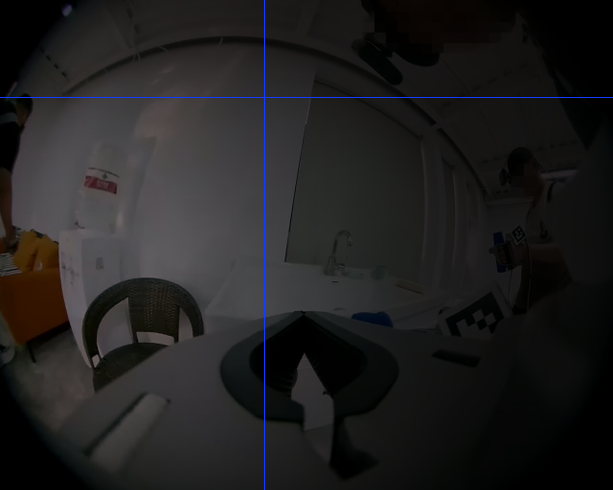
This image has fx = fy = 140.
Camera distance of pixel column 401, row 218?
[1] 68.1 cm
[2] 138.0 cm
[2] 138.0 cm
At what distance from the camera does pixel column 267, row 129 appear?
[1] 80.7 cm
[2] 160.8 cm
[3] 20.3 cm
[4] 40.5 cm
[1] 80.7 cm
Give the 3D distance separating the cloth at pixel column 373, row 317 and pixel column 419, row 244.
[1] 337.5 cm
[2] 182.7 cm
[2] 182.7 cm
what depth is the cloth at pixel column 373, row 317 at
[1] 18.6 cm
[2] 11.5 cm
[1] 18.6 cm
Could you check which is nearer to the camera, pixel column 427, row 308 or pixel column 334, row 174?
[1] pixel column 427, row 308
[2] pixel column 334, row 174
[1] pixel column 427, row 308
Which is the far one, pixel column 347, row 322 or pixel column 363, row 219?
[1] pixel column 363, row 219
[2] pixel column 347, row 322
[1] pixel column 363, row 219
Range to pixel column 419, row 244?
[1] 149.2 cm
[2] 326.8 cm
[1] 149.2 cm
